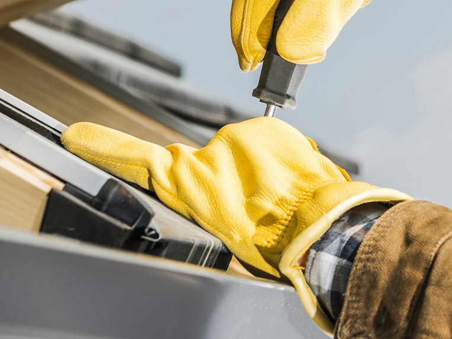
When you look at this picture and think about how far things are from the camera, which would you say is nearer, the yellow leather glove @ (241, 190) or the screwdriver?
The yellow leather glove.
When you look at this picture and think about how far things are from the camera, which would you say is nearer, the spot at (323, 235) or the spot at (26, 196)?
The spot at (26, 196).
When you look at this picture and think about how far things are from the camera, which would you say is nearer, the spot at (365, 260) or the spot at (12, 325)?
The spot at (12, 325).
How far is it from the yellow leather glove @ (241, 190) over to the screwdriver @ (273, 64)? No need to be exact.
About 123 millimetres.
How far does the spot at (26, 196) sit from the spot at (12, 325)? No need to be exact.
About 70 millimetres.
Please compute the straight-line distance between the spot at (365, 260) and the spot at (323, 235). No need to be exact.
About 28 millimetres.
